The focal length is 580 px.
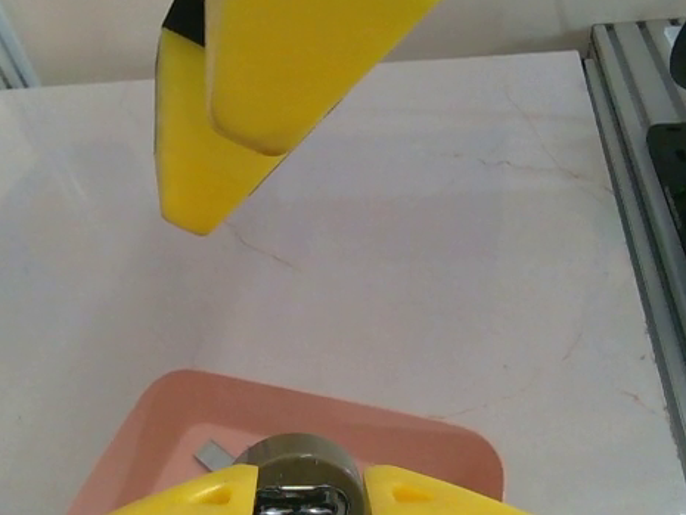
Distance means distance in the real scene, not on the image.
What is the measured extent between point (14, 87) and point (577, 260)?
2.430 feet

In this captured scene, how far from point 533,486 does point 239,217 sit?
0.953ft

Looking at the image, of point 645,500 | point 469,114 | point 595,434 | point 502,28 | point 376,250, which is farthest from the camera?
point 502,28

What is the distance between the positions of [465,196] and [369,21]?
14.47 inches

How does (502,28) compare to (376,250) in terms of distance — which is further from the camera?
(502,28)

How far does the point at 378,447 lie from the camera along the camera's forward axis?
281mm

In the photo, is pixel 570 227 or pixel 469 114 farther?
pixel 469 114

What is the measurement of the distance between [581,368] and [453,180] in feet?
0.622

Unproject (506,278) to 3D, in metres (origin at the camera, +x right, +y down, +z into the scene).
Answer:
(0.104, 0.013, 0.376)

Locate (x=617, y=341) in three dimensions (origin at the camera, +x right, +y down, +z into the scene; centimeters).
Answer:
(15.2, 4.7, 32.9)

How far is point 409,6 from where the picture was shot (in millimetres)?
85

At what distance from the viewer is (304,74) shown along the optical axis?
9.0cm

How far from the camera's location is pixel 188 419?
12.35 inches

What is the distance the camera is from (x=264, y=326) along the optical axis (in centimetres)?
37.3

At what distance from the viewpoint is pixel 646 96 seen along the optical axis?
1.674 feet

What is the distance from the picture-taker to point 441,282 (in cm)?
38.1

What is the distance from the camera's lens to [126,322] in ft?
1.284

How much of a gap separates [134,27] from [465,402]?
62.5 centimetres

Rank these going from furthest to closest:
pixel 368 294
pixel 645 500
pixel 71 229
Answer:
1. pixel 71 229
2. pixel 368 294
3. pixel 645 500

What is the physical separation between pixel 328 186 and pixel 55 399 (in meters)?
0.257

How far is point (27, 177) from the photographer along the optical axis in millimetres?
559

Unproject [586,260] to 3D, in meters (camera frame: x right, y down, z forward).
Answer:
(0.154, 0.002, 0.378)

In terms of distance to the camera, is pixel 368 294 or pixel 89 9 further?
pixel 89 9
